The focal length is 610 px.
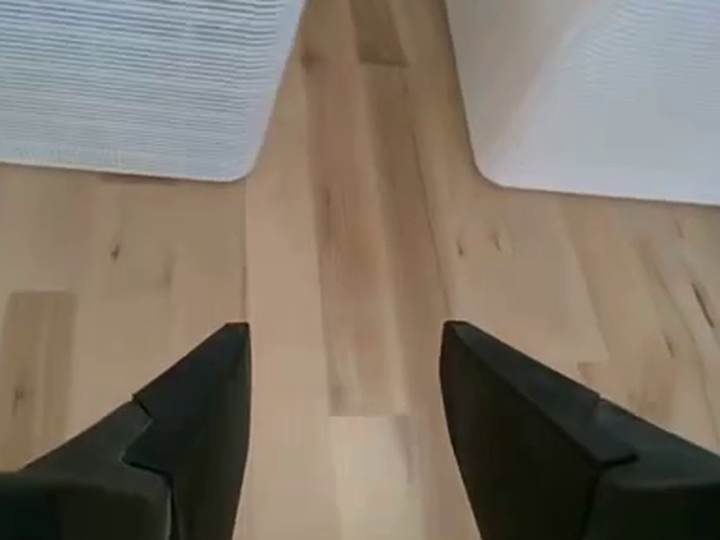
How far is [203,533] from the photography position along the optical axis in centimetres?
7.2

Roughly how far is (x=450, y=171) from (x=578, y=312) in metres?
0.120

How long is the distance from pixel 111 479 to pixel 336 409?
278 millimetres

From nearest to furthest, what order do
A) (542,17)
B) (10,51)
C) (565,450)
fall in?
(565,450)
(10,51)
(542,17)

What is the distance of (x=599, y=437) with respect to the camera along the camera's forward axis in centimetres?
6.9

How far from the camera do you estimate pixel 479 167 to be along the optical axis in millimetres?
419

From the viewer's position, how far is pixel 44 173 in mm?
345

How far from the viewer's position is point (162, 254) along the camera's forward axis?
1.122 feet

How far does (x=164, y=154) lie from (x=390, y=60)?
201 millimetres

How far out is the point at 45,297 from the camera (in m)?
0.313

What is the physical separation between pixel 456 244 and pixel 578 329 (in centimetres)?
8.8

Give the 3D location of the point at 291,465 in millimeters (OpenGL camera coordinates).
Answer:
(-35, -98, -308)

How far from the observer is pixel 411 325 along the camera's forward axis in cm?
36.1

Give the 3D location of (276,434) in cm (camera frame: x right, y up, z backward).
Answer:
(-4.3, -8.4, -31.3)

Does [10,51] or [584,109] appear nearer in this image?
[10,51]

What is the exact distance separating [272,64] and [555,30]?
0.145m

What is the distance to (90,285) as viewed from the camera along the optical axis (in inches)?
12.70

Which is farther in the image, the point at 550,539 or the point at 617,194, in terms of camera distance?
the point at 617,194

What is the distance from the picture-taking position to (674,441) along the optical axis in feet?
0.228

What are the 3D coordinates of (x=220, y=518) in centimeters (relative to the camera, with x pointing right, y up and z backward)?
(-1.9, -3.4, -8.2)

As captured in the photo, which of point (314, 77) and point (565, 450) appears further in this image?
point (314, 77)

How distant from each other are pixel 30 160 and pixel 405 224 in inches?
9.09

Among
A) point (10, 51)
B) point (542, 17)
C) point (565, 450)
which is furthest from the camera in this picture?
point (542, 17)
